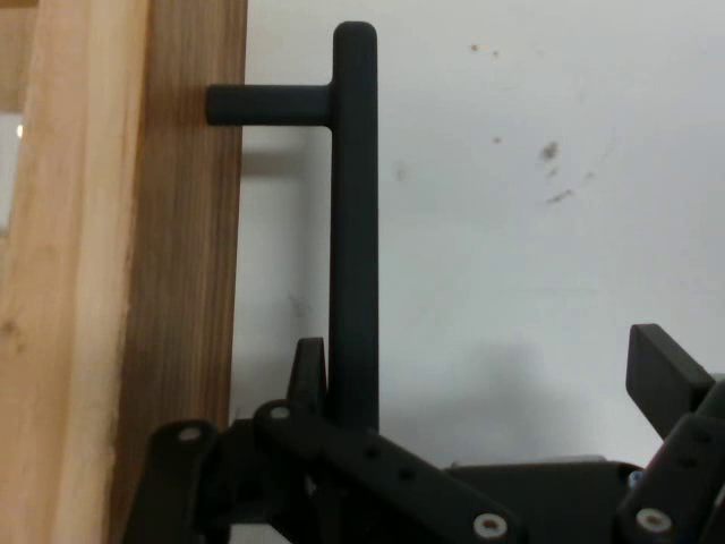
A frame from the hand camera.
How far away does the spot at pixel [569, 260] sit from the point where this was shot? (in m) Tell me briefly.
Around 0.269m.

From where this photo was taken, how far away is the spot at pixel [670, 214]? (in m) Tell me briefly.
0.273m or so.

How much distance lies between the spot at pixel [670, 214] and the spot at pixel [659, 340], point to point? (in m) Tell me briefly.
Roughly 0.119m.

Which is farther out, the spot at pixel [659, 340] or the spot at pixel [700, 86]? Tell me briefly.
The spot at pixel [700, 86], I'd say.

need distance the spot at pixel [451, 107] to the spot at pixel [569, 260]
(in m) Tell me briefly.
0.080m

